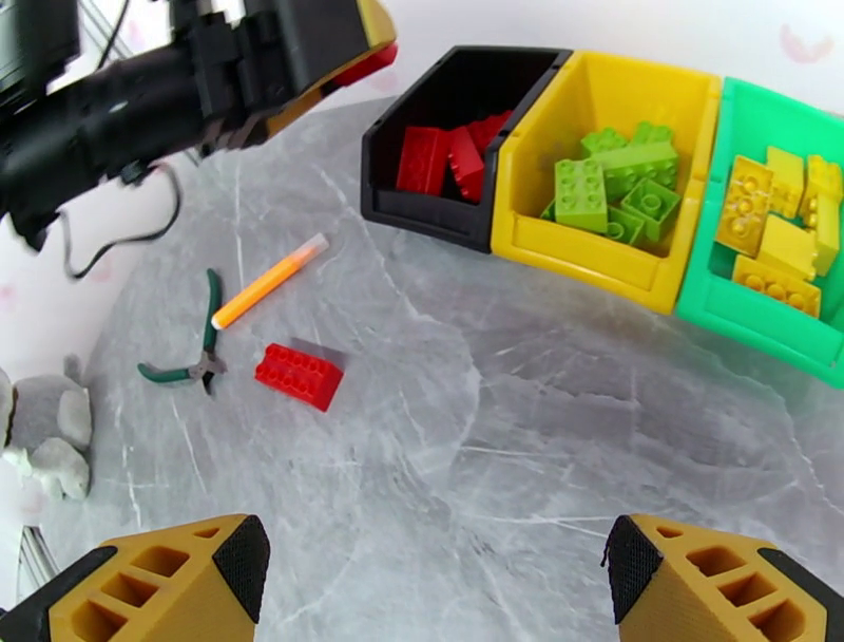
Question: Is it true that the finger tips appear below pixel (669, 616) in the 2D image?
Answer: No.

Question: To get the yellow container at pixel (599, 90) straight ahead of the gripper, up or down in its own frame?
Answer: For pointing at the yellow container at pixel (599, 90), the required vertical shift in the gripper frame is up.

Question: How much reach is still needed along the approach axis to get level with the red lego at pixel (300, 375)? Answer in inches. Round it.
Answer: 8 inches.

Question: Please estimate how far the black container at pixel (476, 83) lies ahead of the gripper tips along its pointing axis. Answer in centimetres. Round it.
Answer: Estimated 37 centimetres.

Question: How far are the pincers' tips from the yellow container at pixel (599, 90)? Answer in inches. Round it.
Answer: 13 inches in a straight line.

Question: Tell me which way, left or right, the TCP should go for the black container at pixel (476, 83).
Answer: Right, no doubt.

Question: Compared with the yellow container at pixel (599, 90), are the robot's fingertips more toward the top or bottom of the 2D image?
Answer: The robot's fingertips are closer to the bottom edge than the yellow container at pixel (599, 90).

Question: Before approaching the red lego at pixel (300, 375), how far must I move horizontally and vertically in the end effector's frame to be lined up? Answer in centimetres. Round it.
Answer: The alignment correction needed for the red lego at pixel (300, 375) in the gripper's frame is 10 centimetres to the left and 8 centimetres down.

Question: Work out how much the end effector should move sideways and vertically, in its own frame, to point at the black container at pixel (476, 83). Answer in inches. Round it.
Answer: To center the black container at pixel (476, 83) on the tool axis, the gripper moves 1 inch to the right and 4 inches up.

